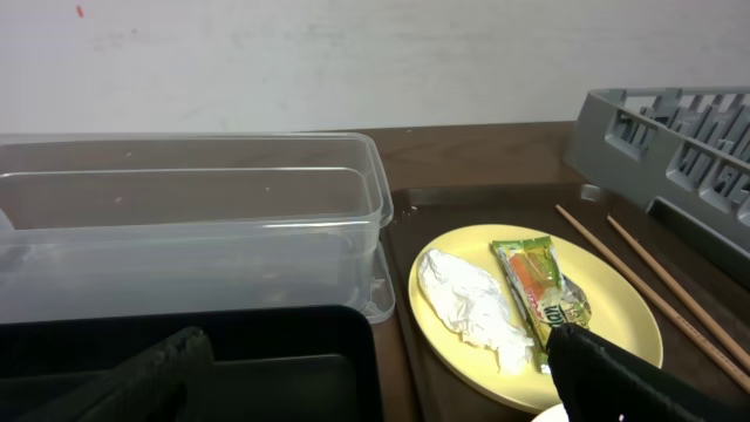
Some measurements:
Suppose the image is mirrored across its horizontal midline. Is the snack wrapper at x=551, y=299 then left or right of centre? right
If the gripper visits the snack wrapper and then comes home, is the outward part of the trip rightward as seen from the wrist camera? yes
